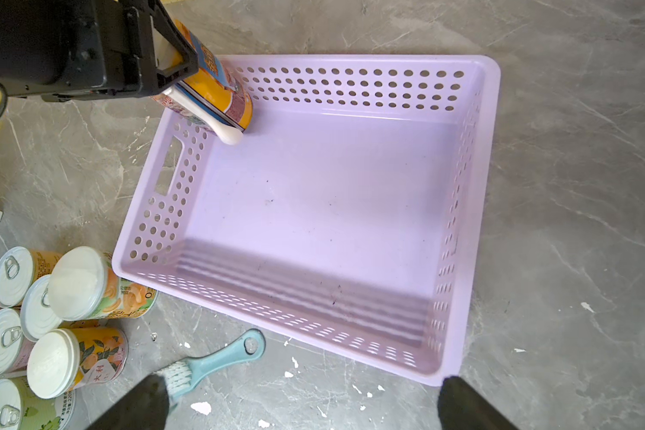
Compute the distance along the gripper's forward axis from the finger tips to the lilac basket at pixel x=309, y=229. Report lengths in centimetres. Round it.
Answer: Estimated 25 centimetres.
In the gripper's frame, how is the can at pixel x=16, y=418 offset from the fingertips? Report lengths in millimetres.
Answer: In the end effector's own frame, reaching the can at pixel x=16, y=418 takes a move of 320 millimetres left, 244 millimetres down and 139 millimetres forward.
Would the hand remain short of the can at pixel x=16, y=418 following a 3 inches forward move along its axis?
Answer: Yep.
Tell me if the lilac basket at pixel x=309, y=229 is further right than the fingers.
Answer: Yep.
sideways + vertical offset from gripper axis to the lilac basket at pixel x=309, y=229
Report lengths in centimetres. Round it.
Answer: Move the gripper 1 centimetre right and 7 centimetres down.
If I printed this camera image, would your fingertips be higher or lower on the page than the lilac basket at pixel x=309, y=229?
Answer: The fingertips are lower in the camera image.
